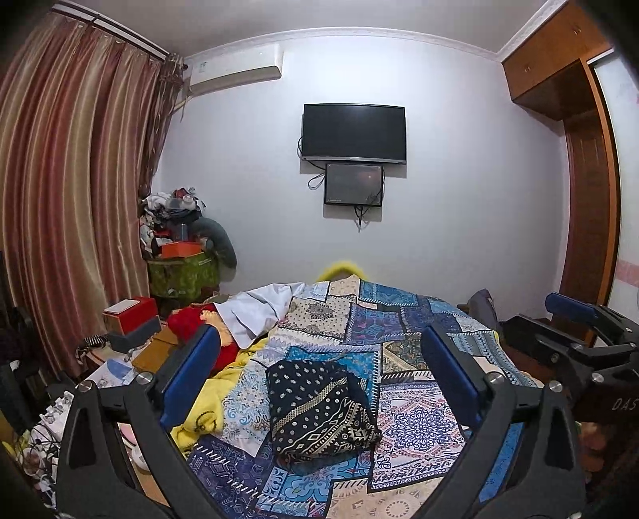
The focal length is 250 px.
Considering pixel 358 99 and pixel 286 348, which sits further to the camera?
pixel 358 99

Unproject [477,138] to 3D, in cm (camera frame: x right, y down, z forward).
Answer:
(126.3, -94.7, 150.3)

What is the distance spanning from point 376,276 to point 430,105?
4.720 ft

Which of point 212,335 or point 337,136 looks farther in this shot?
point 337,136

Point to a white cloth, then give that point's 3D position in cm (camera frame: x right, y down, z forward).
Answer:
(264, 308), at (-22.0, 20.2, 93.2)

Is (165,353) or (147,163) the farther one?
(147,163)

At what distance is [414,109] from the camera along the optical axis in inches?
60.77

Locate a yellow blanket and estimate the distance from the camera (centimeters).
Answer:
(208, 403), 37.7 centimeters

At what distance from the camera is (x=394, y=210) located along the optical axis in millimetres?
1718

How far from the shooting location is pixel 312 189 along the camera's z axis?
1.78 m

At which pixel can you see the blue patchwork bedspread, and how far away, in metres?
(415, 419), 0.394 metres

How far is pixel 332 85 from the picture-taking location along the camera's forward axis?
1.59 m

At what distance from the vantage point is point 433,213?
167.6 cm

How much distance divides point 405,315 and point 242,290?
4.820 feet

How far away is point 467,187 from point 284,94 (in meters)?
1.62

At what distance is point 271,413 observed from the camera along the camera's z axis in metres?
0.40

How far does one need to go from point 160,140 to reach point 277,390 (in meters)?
2.31

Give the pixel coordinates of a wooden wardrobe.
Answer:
(587, 192)

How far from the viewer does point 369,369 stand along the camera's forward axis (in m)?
0.60

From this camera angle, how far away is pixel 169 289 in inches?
60.59

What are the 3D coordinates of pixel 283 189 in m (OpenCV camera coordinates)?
(-0.276, -0.506, 1.801)

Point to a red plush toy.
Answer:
[197,321]
